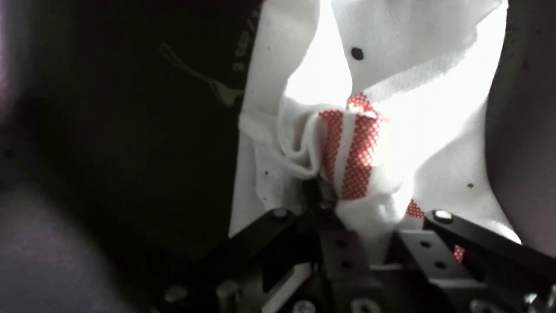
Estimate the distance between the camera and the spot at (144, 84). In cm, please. Depth: 15.2 cm.
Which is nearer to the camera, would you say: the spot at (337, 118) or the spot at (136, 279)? The spot at (337, 118) is closer.
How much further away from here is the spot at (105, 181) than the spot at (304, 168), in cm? The spot at (105, 181) sits 2.3 cm further back.
